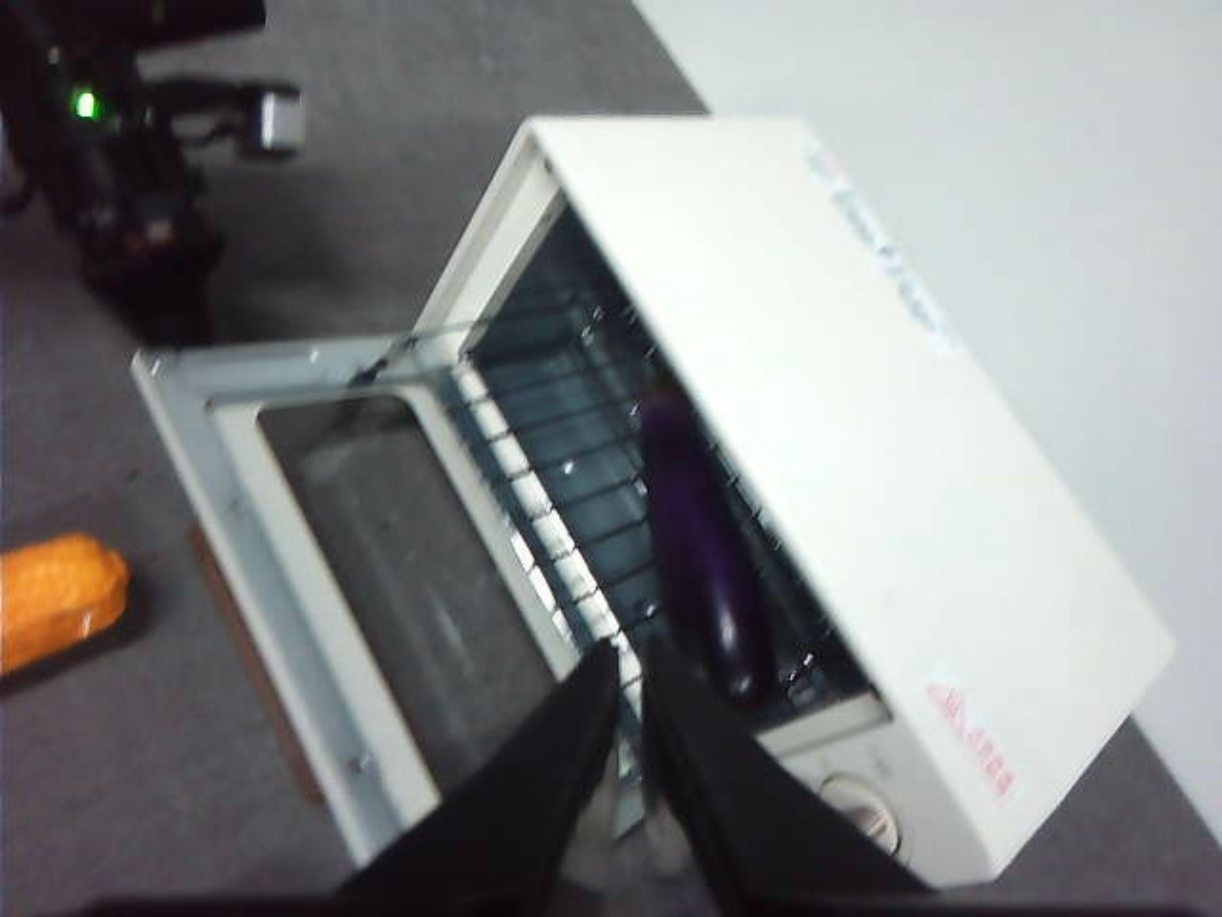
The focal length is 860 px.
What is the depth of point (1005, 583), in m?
0.388
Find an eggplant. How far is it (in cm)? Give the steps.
Location: (703, 547)
Edges: (657, 571), (744, 536)
Size in pixels = √((744 - 657)² + (571 - 536)²) = 94 px
Actual size ≈ 4.8 cm
Distance from the camera = focal length × actual size / size in pixels = 860 × 4.8 / 94 = 43.9 cm
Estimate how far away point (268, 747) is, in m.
0.393
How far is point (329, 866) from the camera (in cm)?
38.3
